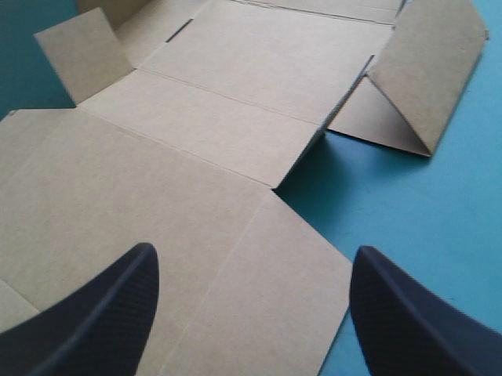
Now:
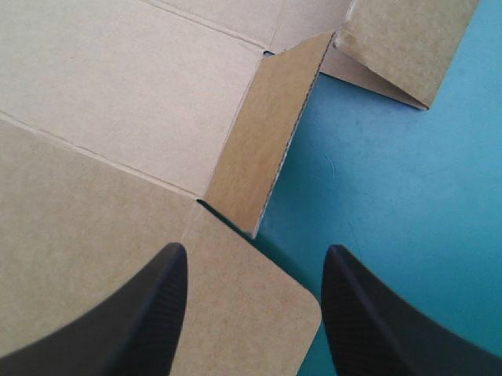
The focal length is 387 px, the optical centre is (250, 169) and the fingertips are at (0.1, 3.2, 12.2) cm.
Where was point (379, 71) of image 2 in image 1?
[396, 102]
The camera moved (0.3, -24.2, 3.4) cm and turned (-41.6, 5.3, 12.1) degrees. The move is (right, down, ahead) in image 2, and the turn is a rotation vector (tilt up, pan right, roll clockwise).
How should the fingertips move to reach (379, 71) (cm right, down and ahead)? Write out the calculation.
Same point in image 1: (396, 102)
Lens distortion: small
Corrected for the turn = (396, 102) rotated by (41.6, -5.3, -12.1) degrees = (362, -356)
Parallax in y = -356 - 71 = -427 px
Pixels from centre = -356 - 169 = -525 px
Depth = (focal length * move down - pixels from centre * move ahead) / parallax = (387 * (-24.2) - (-525) * 3.4) / (-427) = (-9365.4 - (-1785)) / (-427) = -7580.4 / (-427) = 17.8 cm
Right of the camera = (x - centre x) * depth / focal length = (379 - 250) * 17.8 / 387 = 5.9 cm
Down from the camera = (y - centre y) * depth / focal length = (71 - 169) * 17.8 / 387 = -4.5 cm
Offset = (right, down, depth) - fingertips = (5.9, -4.5, 17.8) - (0.1, 3.2, 12.2) = (5.8, -7.7, 5.6) cm
Between the fingers? no
